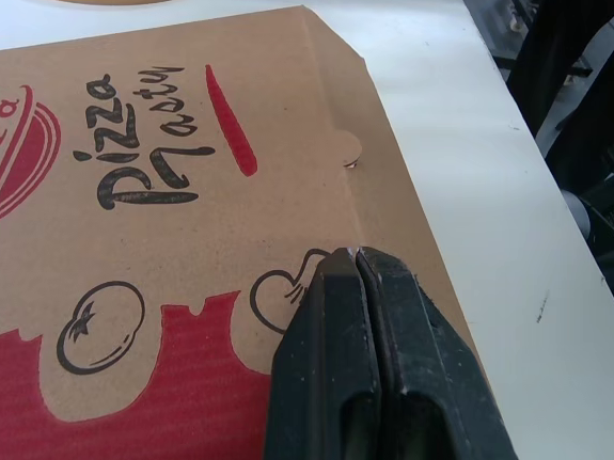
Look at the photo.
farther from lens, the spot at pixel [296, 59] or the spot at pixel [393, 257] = spot at pixel [296, 59]
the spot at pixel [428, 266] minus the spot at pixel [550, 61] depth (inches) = -32.5
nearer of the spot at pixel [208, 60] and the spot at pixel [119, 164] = spot at pixel [119, 164]
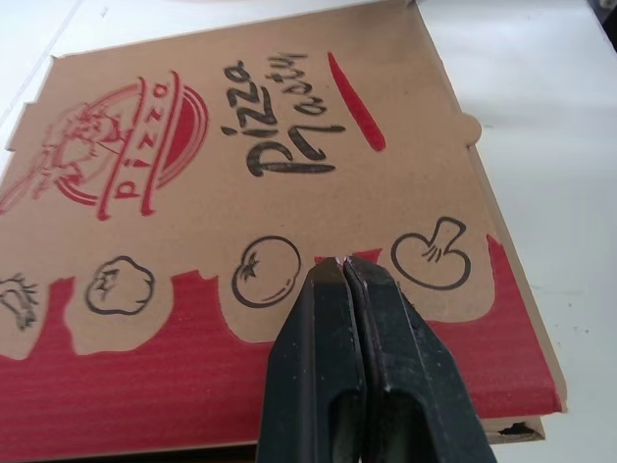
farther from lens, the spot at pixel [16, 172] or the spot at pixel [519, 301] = spot at pixel [16, 172]
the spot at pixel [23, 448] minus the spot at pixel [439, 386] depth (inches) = 1.6
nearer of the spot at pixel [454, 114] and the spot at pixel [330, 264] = spot at pixel [330, 264]
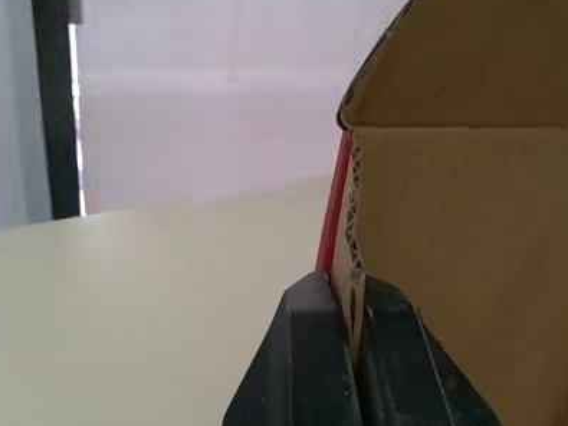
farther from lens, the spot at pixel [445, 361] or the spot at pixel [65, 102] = spot at pixel [65, 102]
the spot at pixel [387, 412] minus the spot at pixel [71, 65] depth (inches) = -24.6
